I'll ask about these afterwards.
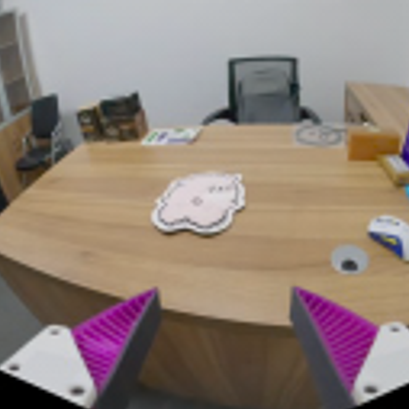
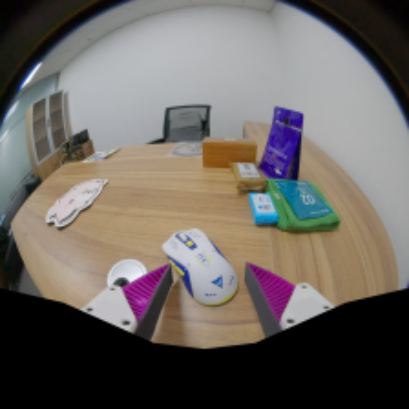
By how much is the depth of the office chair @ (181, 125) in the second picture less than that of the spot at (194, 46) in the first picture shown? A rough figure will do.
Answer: 0.6 m
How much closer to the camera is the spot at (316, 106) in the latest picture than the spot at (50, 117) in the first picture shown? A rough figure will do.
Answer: 1.6 m
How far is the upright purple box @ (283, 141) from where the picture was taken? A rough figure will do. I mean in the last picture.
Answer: 0.3 m
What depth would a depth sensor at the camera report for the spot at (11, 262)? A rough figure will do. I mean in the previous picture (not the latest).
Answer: 0.6 m
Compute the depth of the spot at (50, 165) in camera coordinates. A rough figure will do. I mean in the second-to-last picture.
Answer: 2.3 m
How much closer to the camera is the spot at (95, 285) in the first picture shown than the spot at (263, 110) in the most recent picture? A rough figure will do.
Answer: 0.9 m
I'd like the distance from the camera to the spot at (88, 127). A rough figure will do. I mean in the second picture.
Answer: 1.7 m
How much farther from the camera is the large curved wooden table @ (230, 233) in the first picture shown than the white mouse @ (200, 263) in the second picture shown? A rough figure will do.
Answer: 0.4 m
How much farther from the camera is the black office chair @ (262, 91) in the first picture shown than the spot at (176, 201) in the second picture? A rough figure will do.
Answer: 1.1 m
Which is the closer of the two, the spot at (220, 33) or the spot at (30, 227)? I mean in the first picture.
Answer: The spot at (30, 227)
